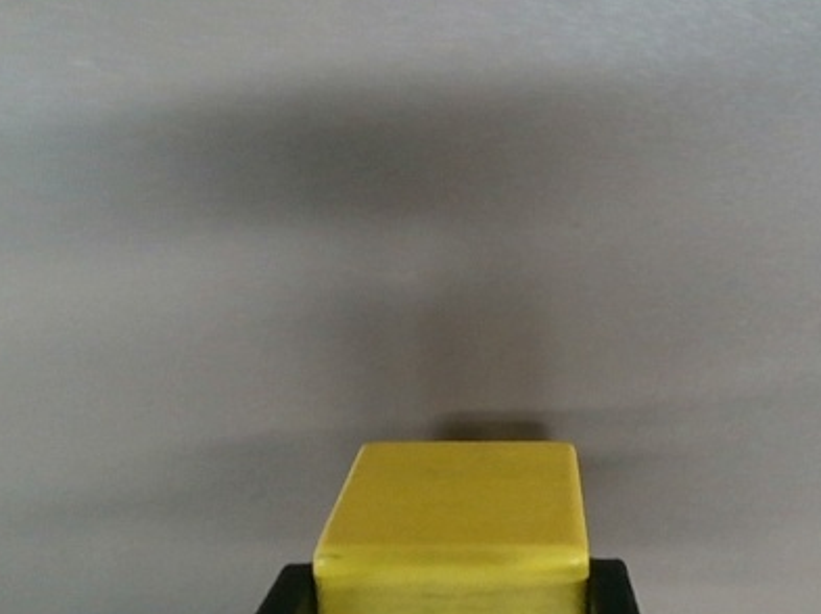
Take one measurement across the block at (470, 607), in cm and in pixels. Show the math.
True size ~ 4.8 cm
Endpoints: (319, 610), (586, 606)
Apparent size = sqrt((586 - 319)**2 + (610 - 606)**2) = 267 px
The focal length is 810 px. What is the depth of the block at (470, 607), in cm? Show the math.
Depth = focal length * true size / apparent size = 810 * 4.8 / 267 = 14.6 cm
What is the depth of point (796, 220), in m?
0.18
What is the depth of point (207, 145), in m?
0.18
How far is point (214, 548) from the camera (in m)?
0.21
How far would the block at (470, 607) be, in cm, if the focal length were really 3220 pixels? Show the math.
Depth = focal length * true size / apparent size = 3220 * 4.8 / 267 = 57.9 cm
